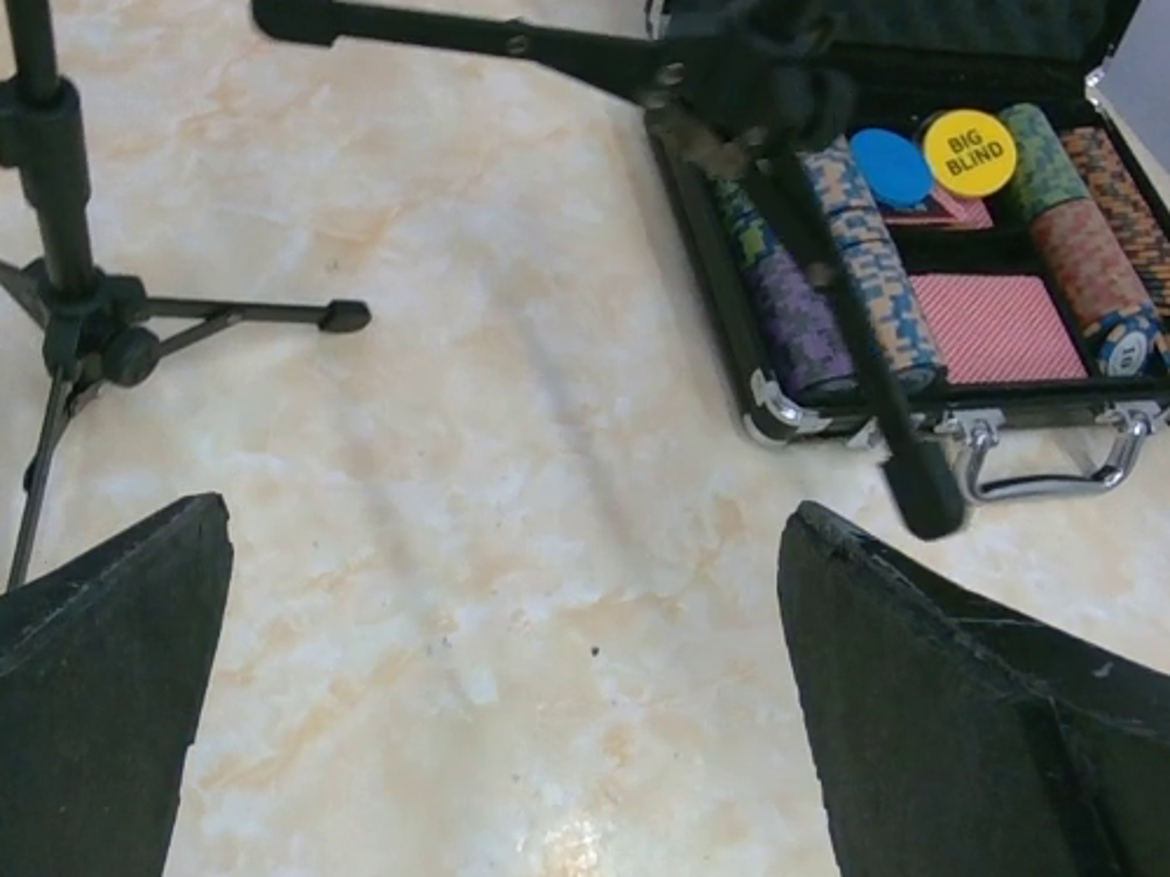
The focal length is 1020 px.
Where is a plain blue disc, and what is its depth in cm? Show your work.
Position in the image: (895, 167)
Endpoints: (874, 128), (912, 204)
Apparent size = √((912 - 874)² + (204 - 128)²) = 85 px
True size ≈ 4.7 cm
Distance = focal length · true size / apparent size = 1020 · 4.7 / 85 = 56.4 cm
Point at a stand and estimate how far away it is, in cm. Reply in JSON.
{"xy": [87, 307], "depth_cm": 32.9}
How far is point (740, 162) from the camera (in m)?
0.26
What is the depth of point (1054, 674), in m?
0.08
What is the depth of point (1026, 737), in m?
0.08
